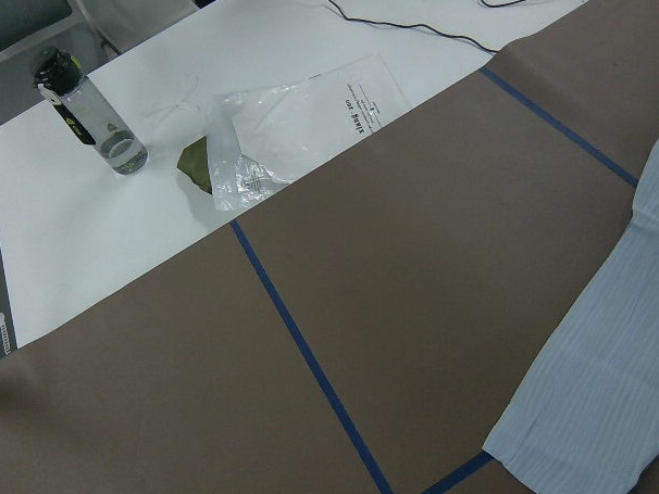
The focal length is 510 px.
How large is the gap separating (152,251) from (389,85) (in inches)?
19.10

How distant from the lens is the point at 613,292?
0.499 meters

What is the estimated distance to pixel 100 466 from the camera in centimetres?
53.7

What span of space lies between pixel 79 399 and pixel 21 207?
0.528m

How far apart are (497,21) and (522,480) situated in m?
0.764

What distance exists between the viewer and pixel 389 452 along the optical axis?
0.474m

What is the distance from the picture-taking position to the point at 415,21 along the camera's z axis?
94.6 centimetres

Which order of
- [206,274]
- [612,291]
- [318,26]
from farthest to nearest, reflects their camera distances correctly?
[318,26], [206,274], [612,291]

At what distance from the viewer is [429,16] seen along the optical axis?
942 mm

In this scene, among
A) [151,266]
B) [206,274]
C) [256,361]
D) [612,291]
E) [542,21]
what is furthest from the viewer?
[542,21]

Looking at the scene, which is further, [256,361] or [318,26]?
[318,26]

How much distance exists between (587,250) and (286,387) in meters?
0.346

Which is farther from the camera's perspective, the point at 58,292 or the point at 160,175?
the point at 160,175

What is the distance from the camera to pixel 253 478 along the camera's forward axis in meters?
0.492

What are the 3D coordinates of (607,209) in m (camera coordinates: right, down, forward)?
(0.300, -0.041, 0.546)

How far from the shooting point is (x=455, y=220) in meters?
0.584

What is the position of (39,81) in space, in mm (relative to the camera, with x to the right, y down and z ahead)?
(-437, -249, 760)

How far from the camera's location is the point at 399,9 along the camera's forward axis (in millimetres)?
976

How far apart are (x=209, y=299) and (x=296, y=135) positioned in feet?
1.177

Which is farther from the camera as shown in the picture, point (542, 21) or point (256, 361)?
point (542, 21)

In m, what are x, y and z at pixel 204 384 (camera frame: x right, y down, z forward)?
(-0.137, 0.152, 0.556)

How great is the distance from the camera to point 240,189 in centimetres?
76.9

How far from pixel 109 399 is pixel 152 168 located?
1.536 feet
